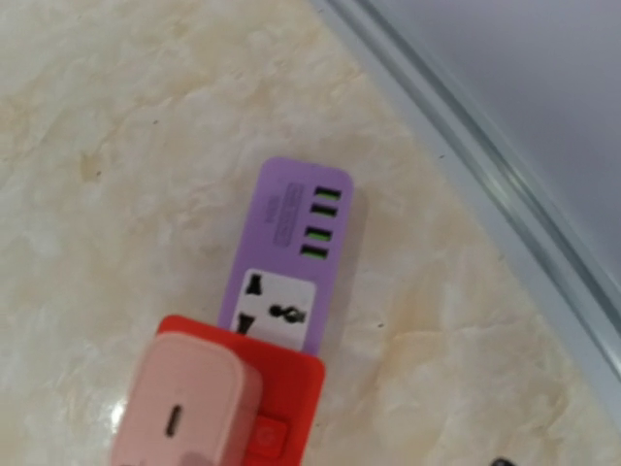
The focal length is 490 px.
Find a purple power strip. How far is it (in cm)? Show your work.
Location: (283, 276)
Endpoints: (241, 240), (337, 265)
Apparent size = sqrt((337 - 241)^2 + (265 - 240)^2) = 99 px
Physical size ≈ 4.7 cm
Depth = focal length * physical size / apparent size = 490 * 4.7 / 99 = 23.3 cm
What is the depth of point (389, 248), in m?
0.269
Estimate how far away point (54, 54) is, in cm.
30.9
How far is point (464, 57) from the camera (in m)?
0.278
